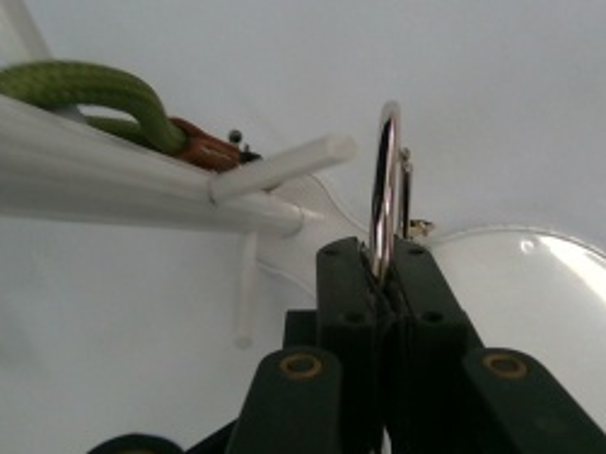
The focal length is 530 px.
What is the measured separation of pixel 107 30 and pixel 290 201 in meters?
0.154

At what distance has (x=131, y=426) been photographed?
31.2 cm

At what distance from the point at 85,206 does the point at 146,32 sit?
0.238 m

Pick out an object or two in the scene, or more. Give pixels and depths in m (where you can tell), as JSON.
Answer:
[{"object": "thin metal ring", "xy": [389, 167]}, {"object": "short white peg", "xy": [286, 167], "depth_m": 0.144}, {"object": "post", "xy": [32, 179], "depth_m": 0.091}]

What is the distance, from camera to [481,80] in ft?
0.894

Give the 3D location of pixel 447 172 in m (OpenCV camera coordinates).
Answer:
(0.076, -0.028, 0.275)

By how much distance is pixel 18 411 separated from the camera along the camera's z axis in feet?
1.083

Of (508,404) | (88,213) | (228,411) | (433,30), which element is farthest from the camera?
(228,411)

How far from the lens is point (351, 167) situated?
0.938 feet

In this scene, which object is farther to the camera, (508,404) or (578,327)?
(578,327)

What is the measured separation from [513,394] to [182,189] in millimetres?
100

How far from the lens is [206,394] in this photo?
0.990 feet

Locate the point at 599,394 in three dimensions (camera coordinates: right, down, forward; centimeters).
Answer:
(14.8, 8.4, 25.1)

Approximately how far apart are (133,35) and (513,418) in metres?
0.316

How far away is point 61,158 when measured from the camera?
95mm

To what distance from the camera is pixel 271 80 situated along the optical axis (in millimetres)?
298

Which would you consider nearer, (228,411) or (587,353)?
(587,353)

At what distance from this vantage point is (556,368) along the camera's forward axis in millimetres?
256
